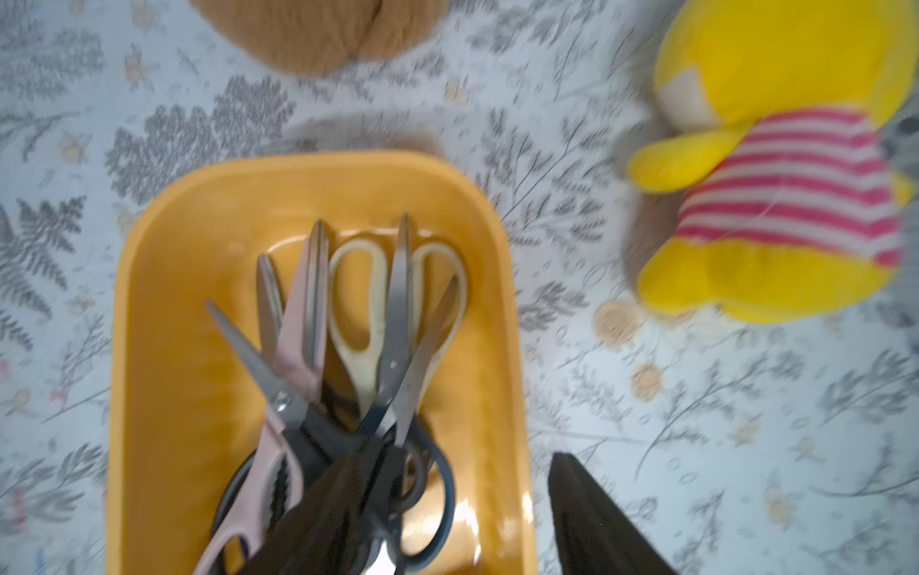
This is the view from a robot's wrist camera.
fingertips to the shallow yellow-orange plastic storage box at x=163, y=349 - 141 mm.
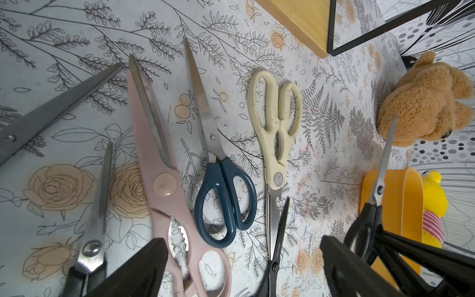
fingertips to the pink scissors at x=164, y=185 - 68 mm.
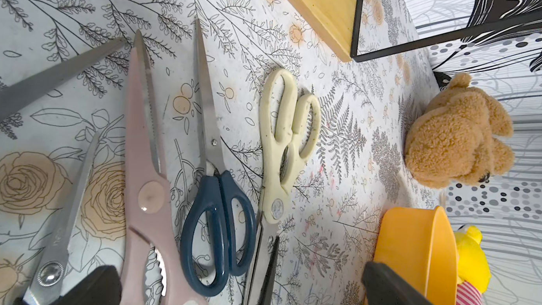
fingertips to the cream shears at x=282, y=149 - 138 mm.
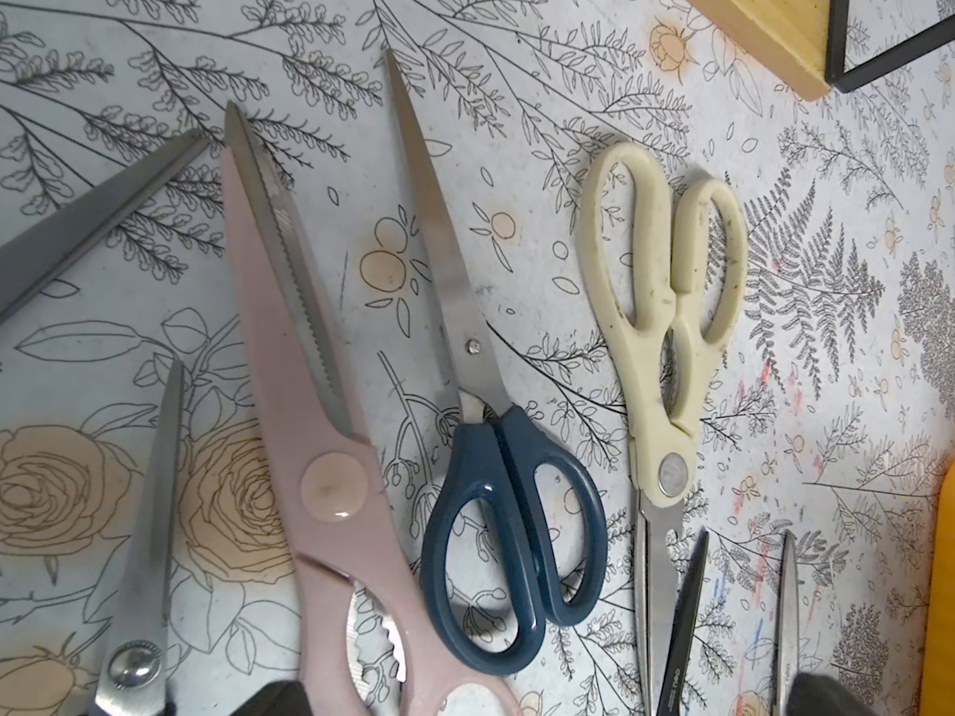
fingertips to the pink scissors at x=328, y=485 - 71 mm.
